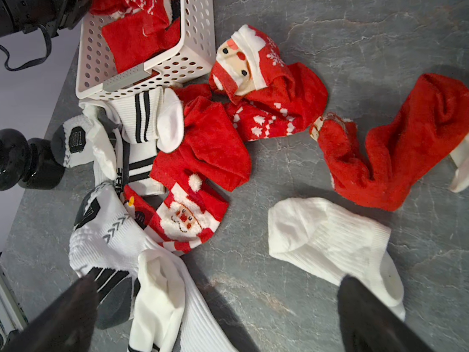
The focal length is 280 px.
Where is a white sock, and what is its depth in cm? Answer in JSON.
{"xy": [328, 239], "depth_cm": 25.2}
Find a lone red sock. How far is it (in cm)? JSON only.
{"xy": [411, 142], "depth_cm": 21.5}
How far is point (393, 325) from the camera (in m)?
0.070
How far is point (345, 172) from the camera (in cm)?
20.4
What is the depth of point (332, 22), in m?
0.313
